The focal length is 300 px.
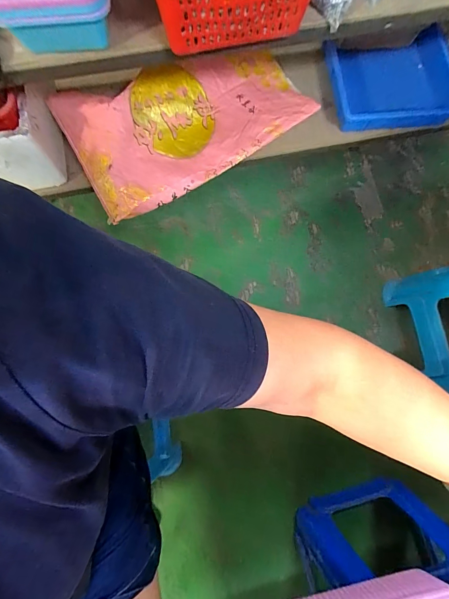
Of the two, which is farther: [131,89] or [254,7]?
[131,89]

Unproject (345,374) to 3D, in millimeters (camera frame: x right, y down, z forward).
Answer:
(91, 56, 224)

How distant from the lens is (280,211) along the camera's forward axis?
1152 mm

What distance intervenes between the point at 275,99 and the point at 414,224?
26.66 inches

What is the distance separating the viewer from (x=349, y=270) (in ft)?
3.565

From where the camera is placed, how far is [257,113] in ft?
3.129

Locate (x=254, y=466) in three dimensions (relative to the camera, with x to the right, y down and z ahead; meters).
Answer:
(0.093, 0.518, 0.929)

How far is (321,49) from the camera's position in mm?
975

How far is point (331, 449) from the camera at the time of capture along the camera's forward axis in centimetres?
96.2

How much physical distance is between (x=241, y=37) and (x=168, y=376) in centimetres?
63.8

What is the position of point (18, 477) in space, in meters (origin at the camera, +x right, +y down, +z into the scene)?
(-0.094, 0.081, 0.136)

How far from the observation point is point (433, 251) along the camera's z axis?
44.43 inches

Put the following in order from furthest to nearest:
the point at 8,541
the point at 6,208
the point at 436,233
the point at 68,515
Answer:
the point at 436,233 → the point at 68,515 → the point at 8,541 → the point at 6,208

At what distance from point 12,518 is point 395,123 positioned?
1231 mm

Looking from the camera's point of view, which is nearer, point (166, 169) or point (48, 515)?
point (48, 515)

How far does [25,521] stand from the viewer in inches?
6.33

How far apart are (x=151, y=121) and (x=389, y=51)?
2.772 feet

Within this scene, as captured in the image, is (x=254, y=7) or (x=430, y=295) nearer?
(x=254, y=7)

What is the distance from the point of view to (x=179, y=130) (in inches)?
35.73

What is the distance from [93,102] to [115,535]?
938 mm

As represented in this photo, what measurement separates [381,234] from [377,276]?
0.178 metres

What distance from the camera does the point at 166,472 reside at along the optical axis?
919mm

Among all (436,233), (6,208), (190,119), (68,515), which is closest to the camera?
(6,208)
